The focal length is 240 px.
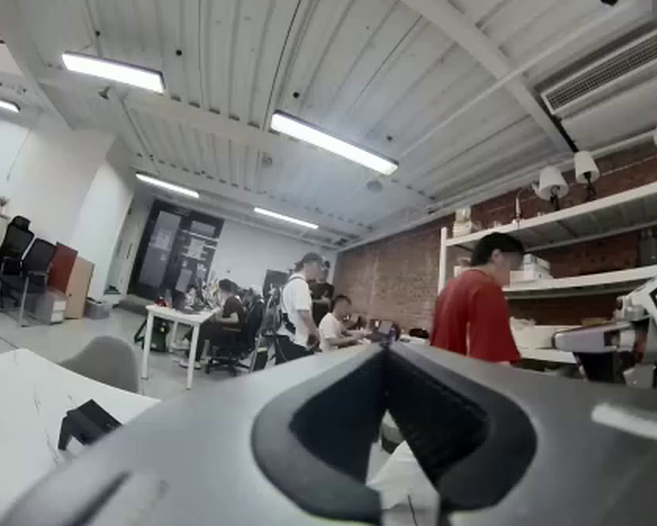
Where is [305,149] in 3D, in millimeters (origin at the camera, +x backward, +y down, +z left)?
(-2675, -1357, 310)

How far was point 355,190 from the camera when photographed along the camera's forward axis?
134.47 inches

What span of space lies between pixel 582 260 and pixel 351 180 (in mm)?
2748

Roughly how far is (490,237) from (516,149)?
174.7cm

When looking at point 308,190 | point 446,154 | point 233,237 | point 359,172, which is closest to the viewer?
point 446,154

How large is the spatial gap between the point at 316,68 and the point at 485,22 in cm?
131.1

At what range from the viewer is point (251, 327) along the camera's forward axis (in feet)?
10.688

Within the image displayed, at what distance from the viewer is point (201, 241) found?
16.863 ft

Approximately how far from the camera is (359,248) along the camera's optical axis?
5.287 m

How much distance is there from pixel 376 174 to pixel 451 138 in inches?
44.73

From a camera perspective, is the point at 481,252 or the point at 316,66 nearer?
the point at 481,252

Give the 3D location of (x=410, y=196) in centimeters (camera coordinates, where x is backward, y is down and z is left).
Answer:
(-319.1, -96.6, -118.5)

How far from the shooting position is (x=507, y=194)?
6.791 feet

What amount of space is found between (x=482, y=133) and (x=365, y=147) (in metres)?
1.186

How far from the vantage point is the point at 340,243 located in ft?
19.885

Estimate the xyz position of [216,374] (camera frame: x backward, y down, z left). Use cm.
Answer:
(-298.2, 147.5, 149.1)

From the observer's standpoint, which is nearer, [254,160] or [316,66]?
[316,66]

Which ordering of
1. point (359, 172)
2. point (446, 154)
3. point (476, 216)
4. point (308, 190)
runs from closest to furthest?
point (476, 216)
point (446, 154)
point (359, 172)
point (308, 190)

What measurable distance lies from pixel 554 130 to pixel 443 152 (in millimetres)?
1172

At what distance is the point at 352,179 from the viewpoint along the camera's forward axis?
298.3 centimetres

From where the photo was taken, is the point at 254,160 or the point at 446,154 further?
the point at 254,160

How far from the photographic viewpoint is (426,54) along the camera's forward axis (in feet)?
3.861

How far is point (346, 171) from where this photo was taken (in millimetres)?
2839
